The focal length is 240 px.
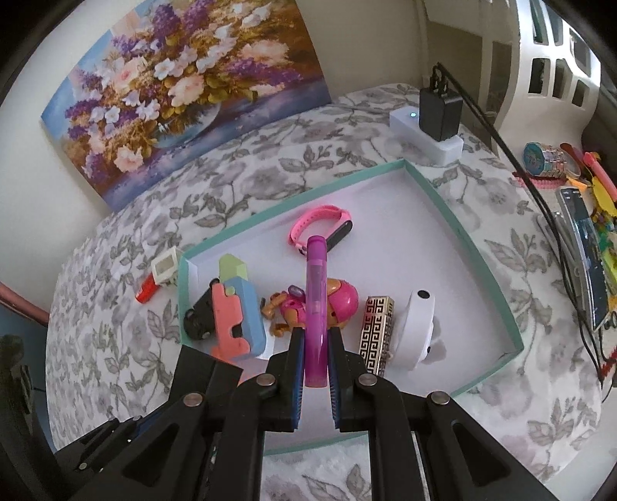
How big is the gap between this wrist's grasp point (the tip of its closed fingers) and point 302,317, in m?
0.055

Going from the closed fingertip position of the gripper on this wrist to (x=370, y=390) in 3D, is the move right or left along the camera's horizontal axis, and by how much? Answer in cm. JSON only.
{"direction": "right", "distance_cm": 1.8}

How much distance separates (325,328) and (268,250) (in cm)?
16.5

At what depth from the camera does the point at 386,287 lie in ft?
0.688

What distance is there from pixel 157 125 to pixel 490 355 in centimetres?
62.0

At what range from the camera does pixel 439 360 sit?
171 mm

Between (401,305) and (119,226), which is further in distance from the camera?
(119,226)

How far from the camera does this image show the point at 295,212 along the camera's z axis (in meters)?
0.260

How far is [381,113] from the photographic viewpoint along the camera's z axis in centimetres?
32.9

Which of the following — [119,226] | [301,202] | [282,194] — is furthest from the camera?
[119,226]

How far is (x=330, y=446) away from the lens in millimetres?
164

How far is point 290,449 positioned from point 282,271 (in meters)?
0.171

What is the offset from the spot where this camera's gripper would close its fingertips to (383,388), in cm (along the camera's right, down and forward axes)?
(2.3, 0.3, -5.9)

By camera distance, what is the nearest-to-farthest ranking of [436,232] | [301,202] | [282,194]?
[436,232] < [301,202] < [282,194]

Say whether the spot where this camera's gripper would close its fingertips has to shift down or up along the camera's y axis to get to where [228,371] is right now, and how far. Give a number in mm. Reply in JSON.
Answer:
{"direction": "down", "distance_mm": 27}

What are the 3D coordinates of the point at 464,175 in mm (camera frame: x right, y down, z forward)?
(195, -123, 242)

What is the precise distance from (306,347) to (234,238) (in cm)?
19.5

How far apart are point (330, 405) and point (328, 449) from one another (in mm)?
44

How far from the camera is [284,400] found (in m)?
0.071

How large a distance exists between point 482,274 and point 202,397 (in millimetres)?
223

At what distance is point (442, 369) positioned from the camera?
167 millimetres

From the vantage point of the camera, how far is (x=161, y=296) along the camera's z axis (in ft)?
0.928

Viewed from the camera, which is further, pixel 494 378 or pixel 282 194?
pixel 282 194

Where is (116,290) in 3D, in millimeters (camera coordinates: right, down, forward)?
(-360, 36, 324)

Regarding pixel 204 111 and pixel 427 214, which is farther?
pixel 204 111

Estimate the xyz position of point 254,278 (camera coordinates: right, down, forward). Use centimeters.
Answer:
(-6.3, 0.8, 24.9)

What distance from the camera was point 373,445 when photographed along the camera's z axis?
0.165 feet
